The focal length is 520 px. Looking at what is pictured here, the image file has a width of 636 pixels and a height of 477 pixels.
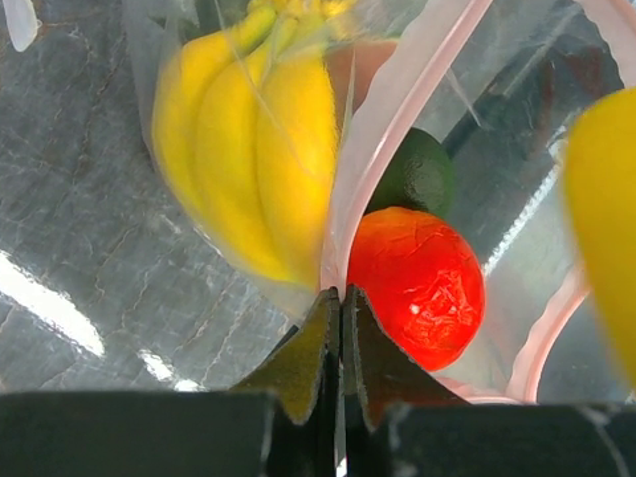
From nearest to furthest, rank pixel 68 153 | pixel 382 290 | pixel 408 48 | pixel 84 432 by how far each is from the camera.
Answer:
pixel 84 432 → pixel 408 48 → pixel 382 290 → pixel 68 153

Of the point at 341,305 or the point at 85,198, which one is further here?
the point at 85,198

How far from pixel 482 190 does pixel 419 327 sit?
0.38 meters

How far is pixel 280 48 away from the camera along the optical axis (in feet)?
0.77

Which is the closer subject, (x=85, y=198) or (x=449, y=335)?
(x=449, y=335)

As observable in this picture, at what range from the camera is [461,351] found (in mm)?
216

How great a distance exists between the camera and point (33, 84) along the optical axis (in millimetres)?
365

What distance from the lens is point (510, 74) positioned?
0.54 meters

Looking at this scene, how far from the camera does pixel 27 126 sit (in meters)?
0.37

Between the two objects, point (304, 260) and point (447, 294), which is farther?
point (304, 260)

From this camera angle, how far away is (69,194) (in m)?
0.38

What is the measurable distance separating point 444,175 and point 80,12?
29.0cm

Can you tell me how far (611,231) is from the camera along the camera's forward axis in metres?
0.10

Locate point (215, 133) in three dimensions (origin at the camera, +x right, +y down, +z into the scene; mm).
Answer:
(-47, -48, 239)

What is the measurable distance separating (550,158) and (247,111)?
45.7 centimetres

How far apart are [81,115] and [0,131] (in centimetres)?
5.2

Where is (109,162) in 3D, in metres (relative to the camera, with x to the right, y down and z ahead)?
(-0.154, -0.056, 0.392)

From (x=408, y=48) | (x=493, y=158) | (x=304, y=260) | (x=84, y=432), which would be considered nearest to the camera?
(x=84, y=432)

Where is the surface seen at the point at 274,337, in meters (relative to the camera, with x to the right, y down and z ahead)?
(-0.038, 0.088, 0.465)

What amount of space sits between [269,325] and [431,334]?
0.27m

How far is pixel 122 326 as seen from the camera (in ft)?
1.34

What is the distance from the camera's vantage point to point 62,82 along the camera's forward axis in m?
0.37

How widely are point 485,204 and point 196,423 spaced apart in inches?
21.72
